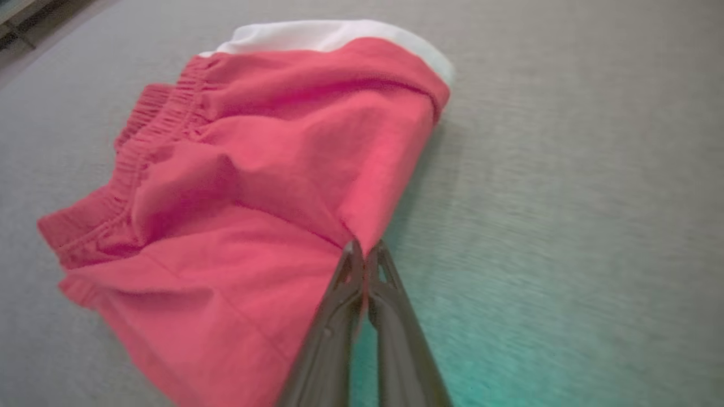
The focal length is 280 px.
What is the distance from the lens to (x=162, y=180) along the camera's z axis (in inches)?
4.76

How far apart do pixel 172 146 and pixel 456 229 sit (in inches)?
5.50

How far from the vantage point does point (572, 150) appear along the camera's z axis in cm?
13.8

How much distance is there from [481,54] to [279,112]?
0.457 ft

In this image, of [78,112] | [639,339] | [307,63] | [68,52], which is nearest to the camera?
[639,339]

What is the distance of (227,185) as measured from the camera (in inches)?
4.85

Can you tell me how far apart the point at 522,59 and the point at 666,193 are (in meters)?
0.112

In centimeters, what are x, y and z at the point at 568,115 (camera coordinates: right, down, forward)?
(11.2, -6.0, 14.8)

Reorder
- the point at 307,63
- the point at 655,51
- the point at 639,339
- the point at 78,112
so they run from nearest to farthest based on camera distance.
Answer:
1. the point at 639,339
2. the point at 307,63
3. the point at 655,51
4. the point at 78,112

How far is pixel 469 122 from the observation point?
0.155 m

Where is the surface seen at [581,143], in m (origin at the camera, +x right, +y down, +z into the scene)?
(0.112, -0.042, 0.139)

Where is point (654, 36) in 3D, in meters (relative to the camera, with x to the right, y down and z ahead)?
(0.195, -0.127, 0.172)

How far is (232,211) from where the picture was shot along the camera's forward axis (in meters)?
0.125

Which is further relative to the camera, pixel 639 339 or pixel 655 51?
pixel 655 51

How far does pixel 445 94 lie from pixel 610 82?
0.351 ft

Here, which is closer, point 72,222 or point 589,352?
point 589,352

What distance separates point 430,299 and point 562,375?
0.182 ft

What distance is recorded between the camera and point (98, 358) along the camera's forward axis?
14.2cm

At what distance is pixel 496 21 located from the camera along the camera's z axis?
7.82 inches

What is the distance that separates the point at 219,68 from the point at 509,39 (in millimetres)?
187

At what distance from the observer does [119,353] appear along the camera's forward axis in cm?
14.0

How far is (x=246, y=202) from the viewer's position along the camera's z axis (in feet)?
0.408

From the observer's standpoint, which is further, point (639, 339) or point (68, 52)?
point (68, 52)
